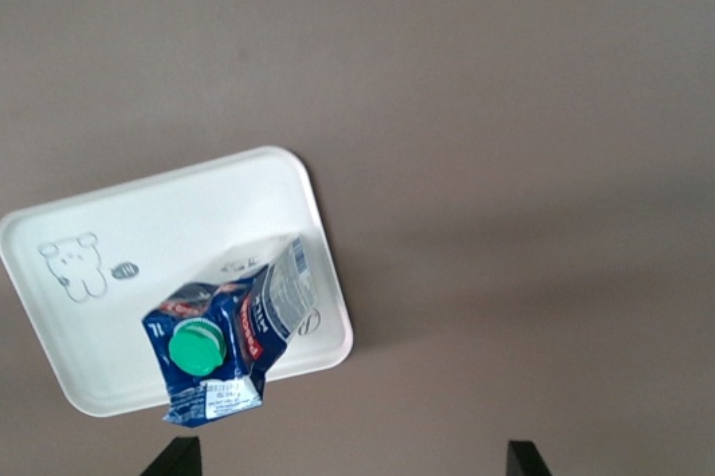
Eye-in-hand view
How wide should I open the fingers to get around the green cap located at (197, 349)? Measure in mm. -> 33
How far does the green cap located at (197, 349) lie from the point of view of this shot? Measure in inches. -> 12.2
